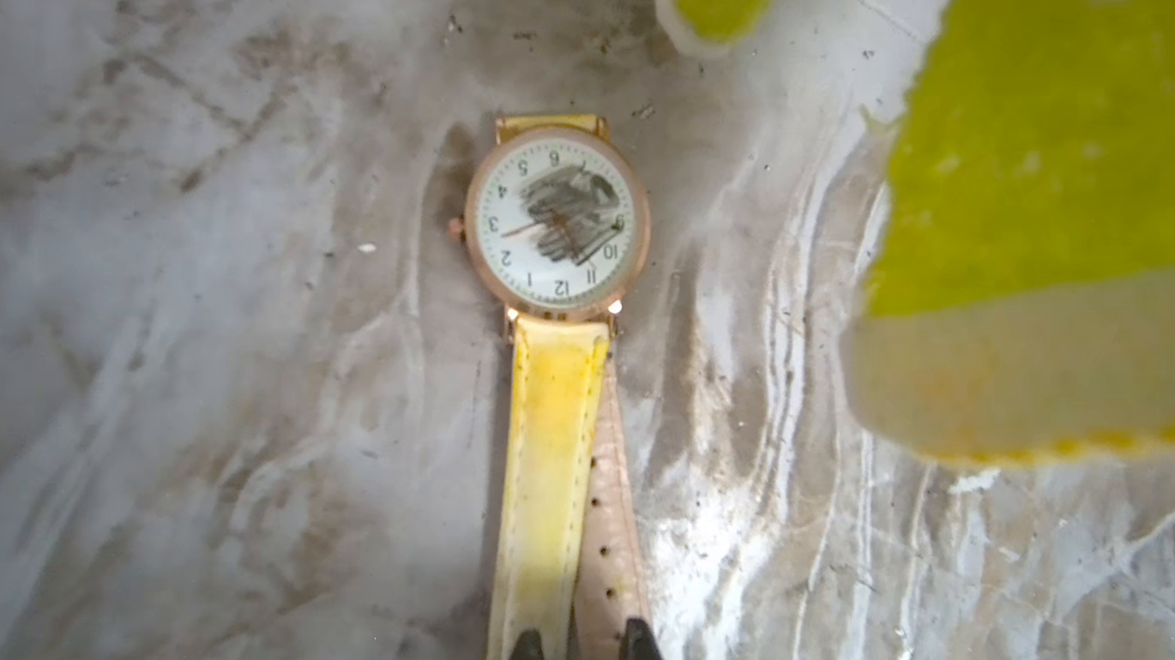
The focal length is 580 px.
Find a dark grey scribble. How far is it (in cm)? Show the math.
Location: (569, 199)
Opposite edges: (559, 167), (589, 259)
Apparent size = √((589 - 559)² + (259 - 167)²) = 97 px
Actual size ≈ 1.6 cm
Distance from the camera = focal length × actual size / apparent size = 580 × 1.6 / 97 = 9.6 cm
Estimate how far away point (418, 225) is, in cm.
9.8
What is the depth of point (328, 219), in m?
0.094
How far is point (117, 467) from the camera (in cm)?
8.3
